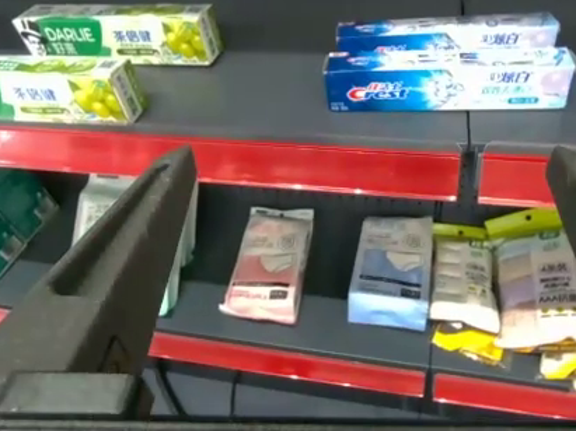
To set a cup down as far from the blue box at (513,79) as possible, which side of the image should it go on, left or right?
Left.
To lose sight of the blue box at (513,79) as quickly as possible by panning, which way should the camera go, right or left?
Left.
